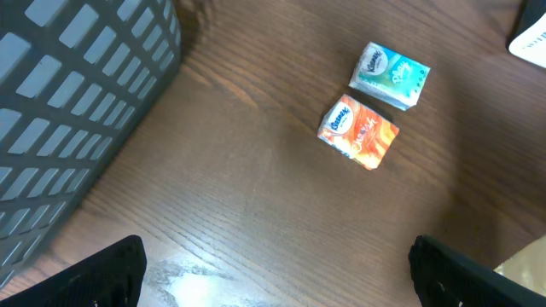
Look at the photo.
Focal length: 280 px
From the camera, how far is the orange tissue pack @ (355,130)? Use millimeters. The orange tissue pack @ (355,130) sits about 298mm away.
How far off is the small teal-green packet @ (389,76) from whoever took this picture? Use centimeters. About 30.6cm from the camera.
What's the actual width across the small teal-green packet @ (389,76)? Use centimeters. Best guess: 5.2cm.
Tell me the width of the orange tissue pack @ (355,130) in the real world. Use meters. Approximately 0.074m.
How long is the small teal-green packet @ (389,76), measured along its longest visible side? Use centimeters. About 7.4cm.
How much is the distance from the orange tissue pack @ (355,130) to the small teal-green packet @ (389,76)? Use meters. 0.074m
